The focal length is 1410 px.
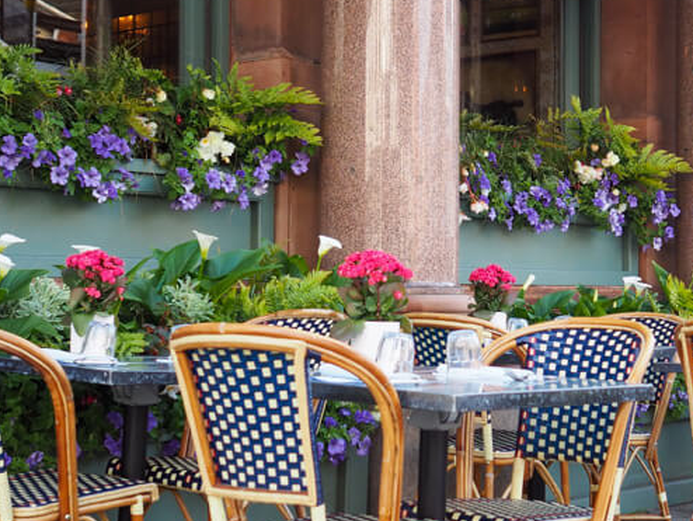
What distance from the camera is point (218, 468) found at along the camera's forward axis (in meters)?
3.53

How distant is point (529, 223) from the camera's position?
8404mm

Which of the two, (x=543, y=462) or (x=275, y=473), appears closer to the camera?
(x=275, y=473)

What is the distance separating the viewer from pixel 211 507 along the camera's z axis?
3.56 m

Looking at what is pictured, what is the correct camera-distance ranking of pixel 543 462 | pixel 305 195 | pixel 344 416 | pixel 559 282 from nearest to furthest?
pixel 543 462, pixel 344 416, pixel 305 195, pixel 559 282

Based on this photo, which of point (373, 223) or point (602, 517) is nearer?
point (602, 517)

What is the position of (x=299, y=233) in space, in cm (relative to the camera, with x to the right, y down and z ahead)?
(-24, -13, 719)

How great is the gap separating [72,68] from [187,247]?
4.51ft

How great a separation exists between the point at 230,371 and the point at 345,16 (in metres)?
3.73

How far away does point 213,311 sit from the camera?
5553 millimetres

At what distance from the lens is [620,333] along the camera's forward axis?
4517 mm

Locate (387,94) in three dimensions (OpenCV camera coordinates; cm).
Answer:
(20, -80, 681)

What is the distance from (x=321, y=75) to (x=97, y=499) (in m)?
3.37

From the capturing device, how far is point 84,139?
20.6ft

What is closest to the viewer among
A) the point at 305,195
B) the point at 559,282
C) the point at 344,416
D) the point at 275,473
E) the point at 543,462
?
the point at 275,473

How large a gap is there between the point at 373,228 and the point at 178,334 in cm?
335

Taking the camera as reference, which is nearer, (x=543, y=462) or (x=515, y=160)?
(x=543, y=462)

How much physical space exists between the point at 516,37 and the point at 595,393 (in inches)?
226

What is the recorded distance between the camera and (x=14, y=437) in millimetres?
5125

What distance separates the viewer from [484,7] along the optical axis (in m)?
9.13

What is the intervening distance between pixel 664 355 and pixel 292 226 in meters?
1.98

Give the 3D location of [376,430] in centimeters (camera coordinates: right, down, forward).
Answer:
(13, 75, 621)

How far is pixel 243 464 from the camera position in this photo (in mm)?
3465
